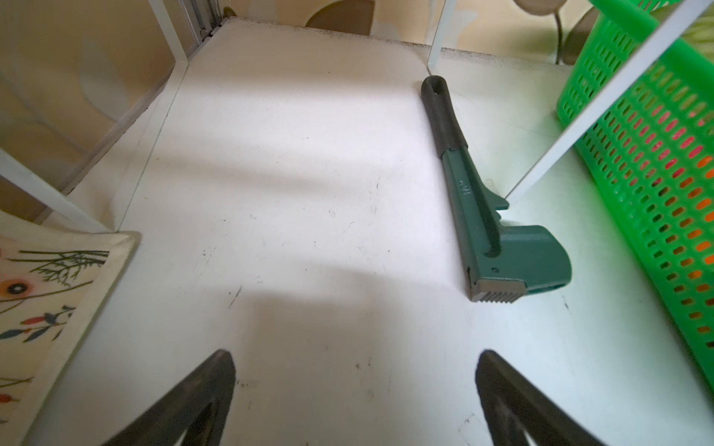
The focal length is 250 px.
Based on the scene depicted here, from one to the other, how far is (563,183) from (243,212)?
0.875 ft

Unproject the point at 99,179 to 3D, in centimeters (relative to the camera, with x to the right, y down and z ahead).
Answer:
(-19.8, -3.1, 19.2)

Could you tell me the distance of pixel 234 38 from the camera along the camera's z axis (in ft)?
1.044

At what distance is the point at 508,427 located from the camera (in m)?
0.079

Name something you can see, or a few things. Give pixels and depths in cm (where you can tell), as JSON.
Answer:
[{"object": "shelf leg", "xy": [603, 101], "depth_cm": 12.2}, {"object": "green wrench", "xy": [486, 216], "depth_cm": 17.2}, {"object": "tote", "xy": [47, 294]}]

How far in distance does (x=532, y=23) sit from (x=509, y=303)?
359mm

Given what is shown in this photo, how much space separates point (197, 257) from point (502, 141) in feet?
0.892

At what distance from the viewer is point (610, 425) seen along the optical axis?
13.0cm

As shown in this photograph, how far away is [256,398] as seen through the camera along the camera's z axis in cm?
12.8

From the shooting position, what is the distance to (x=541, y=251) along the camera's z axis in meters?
0.156

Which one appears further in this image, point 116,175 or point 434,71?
point 434,71

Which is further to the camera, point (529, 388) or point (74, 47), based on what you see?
point (74, 47)

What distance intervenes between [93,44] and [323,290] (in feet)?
0.902

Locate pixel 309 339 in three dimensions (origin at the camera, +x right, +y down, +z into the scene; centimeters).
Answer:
(-2.7, 6.3, 14.3)

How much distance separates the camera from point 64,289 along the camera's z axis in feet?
0.467

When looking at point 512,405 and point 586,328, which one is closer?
point 512,405

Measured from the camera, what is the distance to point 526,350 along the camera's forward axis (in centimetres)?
14.6

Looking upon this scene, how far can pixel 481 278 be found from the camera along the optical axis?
152 millimetres
